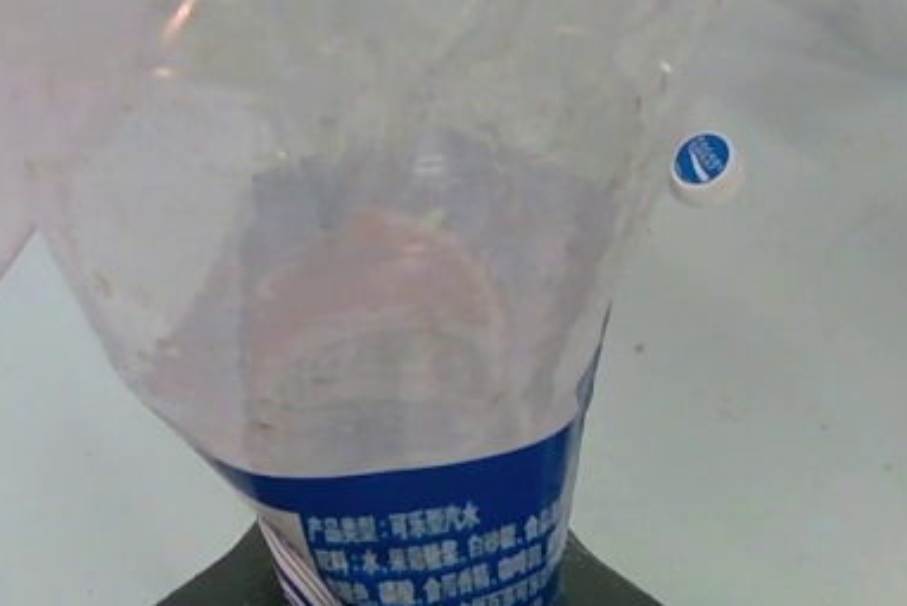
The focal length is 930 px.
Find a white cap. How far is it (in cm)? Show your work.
Location: (703, 167)
Edges: (708, 134), (708, 205)
Size in the image = 205 − 134 = 71 px
True size ≈ 3.2 cm
Distance from the camera = focal length × true size ÷ size in the image = 930 × 3.2 ÷ 71 = 41.9 cm
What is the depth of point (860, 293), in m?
0.37
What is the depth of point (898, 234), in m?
0.37
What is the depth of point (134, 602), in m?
0.55
